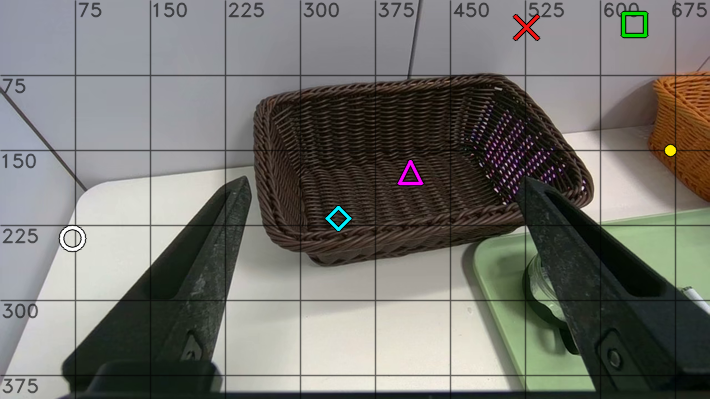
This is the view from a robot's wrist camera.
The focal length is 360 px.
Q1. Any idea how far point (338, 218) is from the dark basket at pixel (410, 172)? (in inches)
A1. 4.5

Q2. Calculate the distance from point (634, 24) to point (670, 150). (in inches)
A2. 7.0

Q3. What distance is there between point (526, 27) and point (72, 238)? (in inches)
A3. 21.4

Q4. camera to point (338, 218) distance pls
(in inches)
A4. 15.7

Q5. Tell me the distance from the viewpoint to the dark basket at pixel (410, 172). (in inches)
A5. 17.6

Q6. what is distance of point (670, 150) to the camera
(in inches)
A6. 18.2

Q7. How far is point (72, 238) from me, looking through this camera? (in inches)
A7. 15.2

